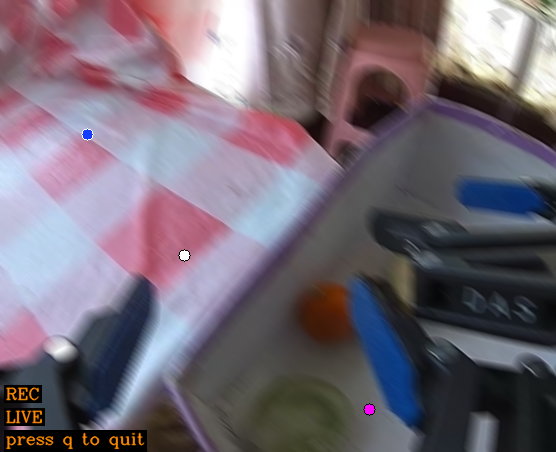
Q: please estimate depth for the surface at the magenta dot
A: roughly 21.8 centimeters
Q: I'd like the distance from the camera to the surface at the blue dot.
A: roughly 24.6 centimeters
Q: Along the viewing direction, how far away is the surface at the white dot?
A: roughly 17.5 centimeters
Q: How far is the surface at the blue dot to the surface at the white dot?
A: roughly 15.8 centimeters
